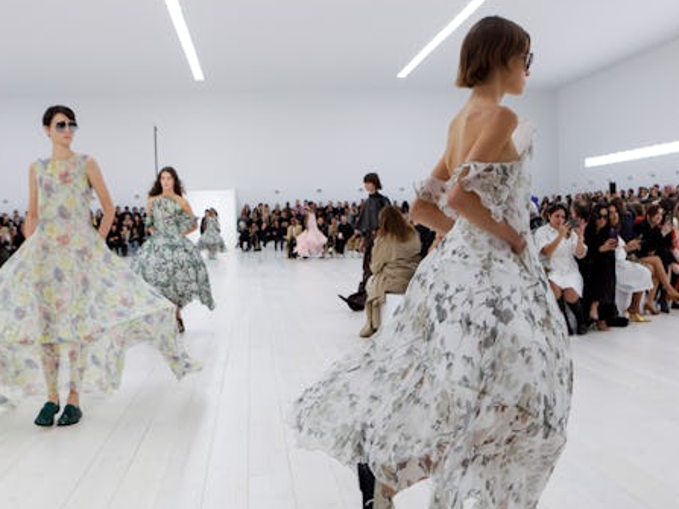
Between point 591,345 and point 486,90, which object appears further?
point 591,345

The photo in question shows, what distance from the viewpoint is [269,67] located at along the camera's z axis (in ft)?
74.9

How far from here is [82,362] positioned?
13.4 ft

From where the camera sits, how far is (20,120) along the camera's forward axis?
87.1ft

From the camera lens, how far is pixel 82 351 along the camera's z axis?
13.4 feet

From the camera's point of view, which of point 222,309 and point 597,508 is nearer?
point 597,508

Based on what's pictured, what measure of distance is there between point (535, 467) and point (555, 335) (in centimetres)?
36

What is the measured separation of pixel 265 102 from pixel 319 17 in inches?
394

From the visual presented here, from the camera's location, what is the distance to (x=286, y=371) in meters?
5.27

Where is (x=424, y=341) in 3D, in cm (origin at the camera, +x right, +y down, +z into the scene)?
(23, 24, 212)

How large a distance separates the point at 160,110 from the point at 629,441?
25.1 meters

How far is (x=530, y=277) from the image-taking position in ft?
6.80

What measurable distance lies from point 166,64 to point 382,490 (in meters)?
21.3

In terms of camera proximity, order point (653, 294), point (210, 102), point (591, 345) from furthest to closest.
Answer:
point (210, 102)
point (653, 294)
point (591, 345)

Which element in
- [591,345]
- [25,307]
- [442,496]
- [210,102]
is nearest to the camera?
[442,496]

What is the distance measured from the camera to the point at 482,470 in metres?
2.01

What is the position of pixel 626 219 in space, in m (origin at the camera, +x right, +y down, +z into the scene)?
(3.40, -0.41, 9.17)

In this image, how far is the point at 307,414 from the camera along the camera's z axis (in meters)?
2.30

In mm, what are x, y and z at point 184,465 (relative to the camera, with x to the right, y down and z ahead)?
(-655, 896, 3282)

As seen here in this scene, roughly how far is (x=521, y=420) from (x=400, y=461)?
33 cm

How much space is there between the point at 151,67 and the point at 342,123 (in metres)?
7.39

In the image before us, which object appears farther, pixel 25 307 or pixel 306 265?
pixel 306 265

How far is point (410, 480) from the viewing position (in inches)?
81.6
